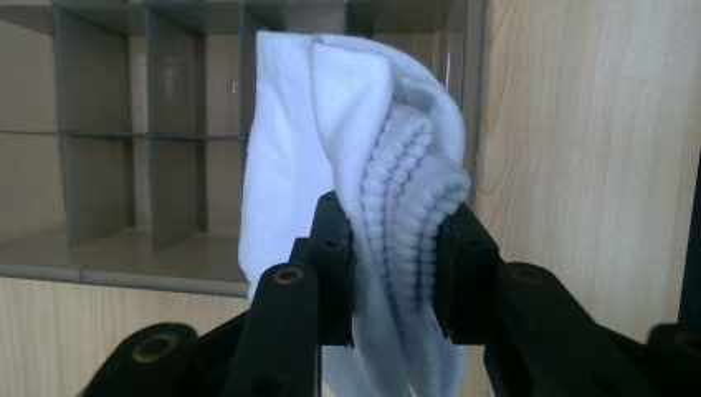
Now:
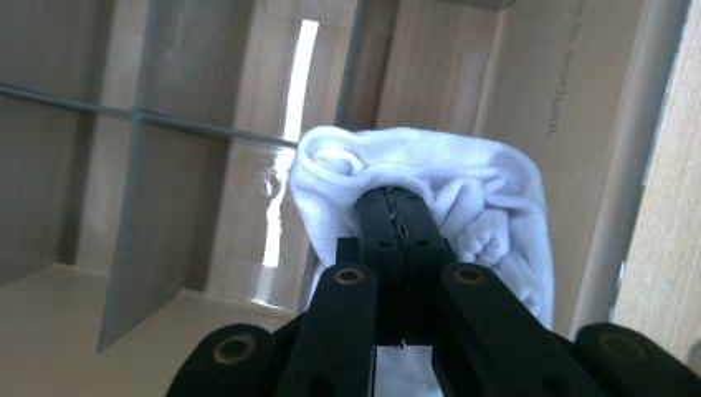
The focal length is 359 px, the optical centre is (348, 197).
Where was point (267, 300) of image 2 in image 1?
hidden
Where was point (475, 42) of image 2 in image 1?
[423, 54]
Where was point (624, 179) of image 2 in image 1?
[470, 127]
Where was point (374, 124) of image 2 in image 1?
hidden
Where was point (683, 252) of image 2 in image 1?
[583, 163]
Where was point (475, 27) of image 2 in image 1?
[421, 45]
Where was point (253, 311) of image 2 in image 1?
hidden
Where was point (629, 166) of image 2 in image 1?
[471, 121]
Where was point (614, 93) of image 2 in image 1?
[462, 88]
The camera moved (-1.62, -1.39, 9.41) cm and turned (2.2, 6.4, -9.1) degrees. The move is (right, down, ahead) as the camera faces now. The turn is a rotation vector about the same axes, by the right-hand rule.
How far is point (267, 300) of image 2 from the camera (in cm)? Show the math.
Match in image 1: hidden, so can't triangulate
Depth ~ 15.5 cm
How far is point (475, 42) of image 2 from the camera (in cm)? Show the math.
Match in image 1: (423, 54)
Lens distortion: small
With the camera's turn undone = (423, 54) rotated by (-2.2, -6.4, 9.1) degrees = (401, 82)
Shift in x = 401 - 475 = -74 px
Pixels from centre = 401 - 348 = 53 px
Depth = (focal length * move right - pixels from centre * move ahead) / shift = (359 * (-1.62) - 53 * 9.41) / (-74) = (-581.58 - 498.73) / (-74) = -1080.31 / (-74) = 14.6 cm
